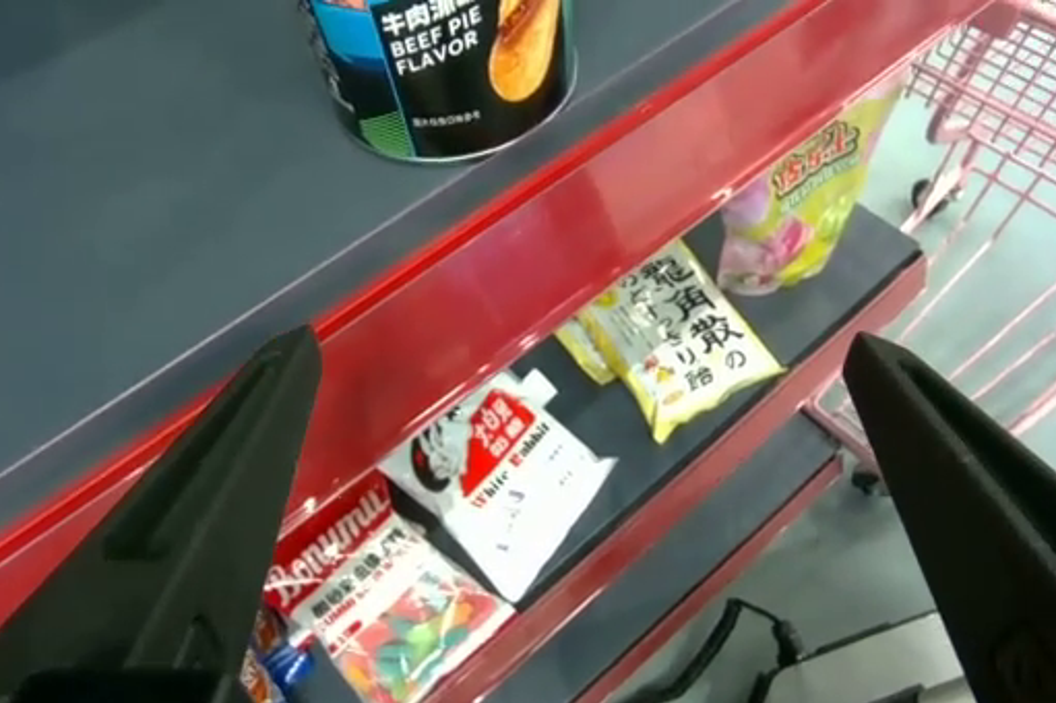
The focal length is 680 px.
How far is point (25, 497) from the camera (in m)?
0.13
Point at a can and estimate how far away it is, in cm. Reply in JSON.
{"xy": [447, 69], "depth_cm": 14.5}
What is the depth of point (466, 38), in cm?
14.0
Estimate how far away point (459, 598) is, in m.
0.51
